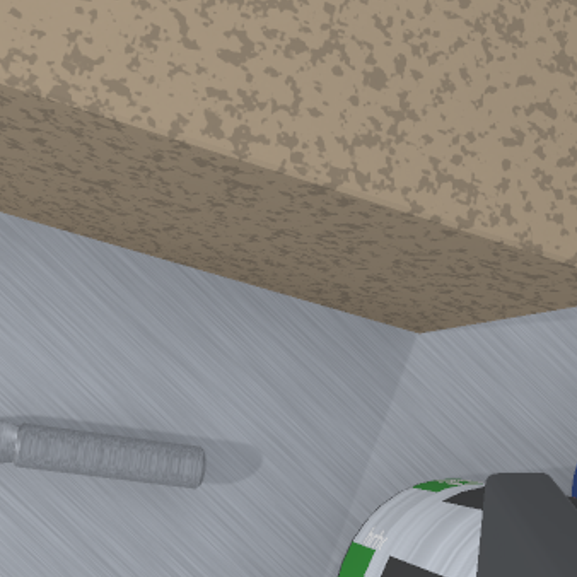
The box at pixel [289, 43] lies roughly 88 mm from the fingertips.
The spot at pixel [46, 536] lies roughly 124 mm from the fingertips.
